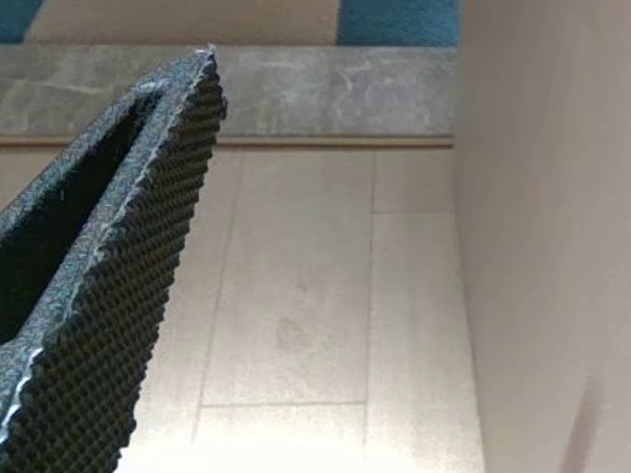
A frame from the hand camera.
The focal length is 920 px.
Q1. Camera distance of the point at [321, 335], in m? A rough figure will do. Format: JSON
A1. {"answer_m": 1.19}

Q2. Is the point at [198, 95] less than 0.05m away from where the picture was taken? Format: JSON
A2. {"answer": false}

